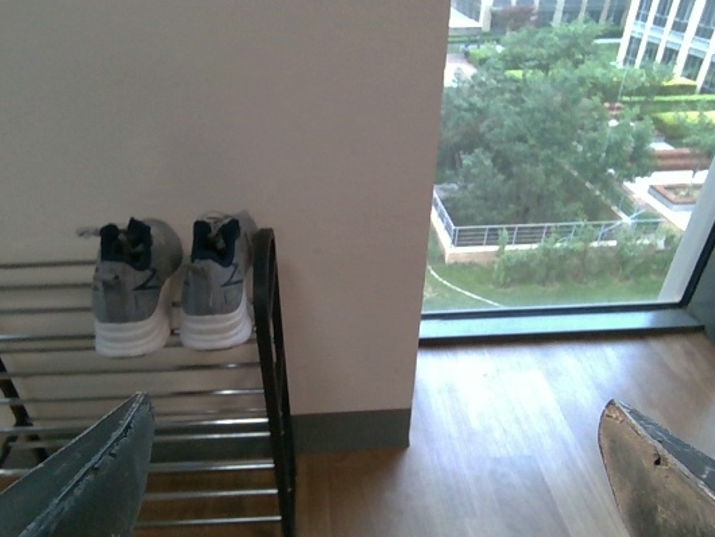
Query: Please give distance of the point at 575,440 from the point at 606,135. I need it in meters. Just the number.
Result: 0.636
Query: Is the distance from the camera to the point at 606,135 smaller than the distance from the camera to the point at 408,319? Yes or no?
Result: no
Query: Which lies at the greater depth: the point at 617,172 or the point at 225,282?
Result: point at 617,172
